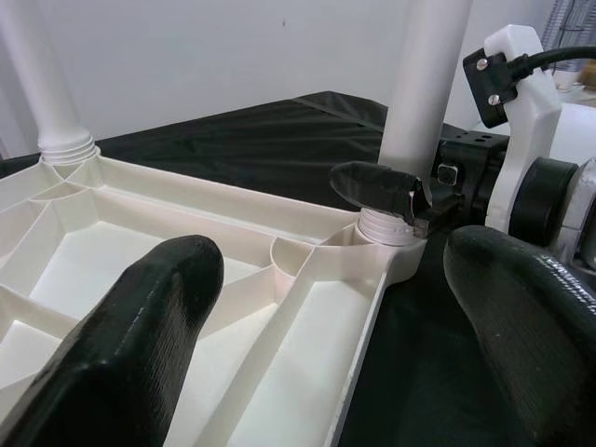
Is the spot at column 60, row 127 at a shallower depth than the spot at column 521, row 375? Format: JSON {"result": false}
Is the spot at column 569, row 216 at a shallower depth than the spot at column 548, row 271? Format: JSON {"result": false}
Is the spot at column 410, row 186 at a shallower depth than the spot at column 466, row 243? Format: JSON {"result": false}
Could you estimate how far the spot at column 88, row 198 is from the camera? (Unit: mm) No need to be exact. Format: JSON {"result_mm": 355}
